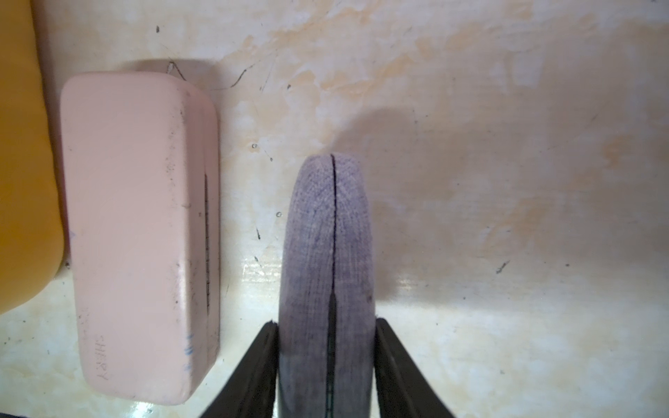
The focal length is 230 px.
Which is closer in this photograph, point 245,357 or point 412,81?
point 245,357

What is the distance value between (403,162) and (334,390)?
0.334ft

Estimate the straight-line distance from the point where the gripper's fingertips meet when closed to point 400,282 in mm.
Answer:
59

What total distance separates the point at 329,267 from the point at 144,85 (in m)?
0.118

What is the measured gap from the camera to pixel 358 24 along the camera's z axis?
124 millimetres

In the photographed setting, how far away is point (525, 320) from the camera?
13.0cm

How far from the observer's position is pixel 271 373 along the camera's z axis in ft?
0.238

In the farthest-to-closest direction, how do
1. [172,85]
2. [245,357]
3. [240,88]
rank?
[240,88] > [172,85] > [245,357]

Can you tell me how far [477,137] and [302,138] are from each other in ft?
0.309

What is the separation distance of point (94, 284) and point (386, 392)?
156 mm

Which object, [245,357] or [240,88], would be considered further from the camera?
[240,88]

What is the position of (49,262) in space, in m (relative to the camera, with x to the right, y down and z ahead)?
(-0.174, 0.034, 0.146)

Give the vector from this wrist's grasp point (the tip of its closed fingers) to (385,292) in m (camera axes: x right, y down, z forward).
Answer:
(0.033, -0.002, 0.042)

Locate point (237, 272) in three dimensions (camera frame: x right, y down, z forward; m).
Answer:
(-0.057, 0.040, 0.147)

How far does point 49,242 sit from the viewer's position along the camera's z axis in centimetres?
14.4

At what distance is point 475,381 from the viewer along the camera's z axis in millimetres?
137

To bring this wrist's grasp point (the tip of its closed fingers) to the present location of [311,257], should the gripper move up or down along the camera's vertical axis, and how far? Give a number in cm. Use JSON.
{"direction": "up", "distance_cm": 3.3}

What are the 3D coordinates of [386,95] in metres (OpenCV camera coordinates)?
(0.032, -0.055, 0.126)

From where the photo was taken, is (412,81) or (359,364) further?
(412,81)

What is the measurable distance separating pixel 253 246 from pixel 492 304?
14.1 centimetres

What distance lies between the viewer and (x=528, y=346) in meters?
0.131

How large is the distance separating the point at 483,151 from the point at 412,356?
0.117 m

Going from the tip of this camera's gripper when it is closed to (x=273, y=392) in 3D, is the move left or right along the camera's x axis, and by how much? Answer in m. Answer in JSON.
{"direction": "left", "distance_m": 0.018}

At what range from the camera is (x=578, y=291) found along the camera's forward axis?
0.412 ft

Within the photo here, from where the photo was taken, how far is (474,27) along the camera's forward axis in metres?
0.119

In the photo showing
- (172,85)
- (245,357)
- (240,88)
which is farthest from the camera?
(240,88)

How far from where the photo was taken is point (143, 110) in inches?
4.44
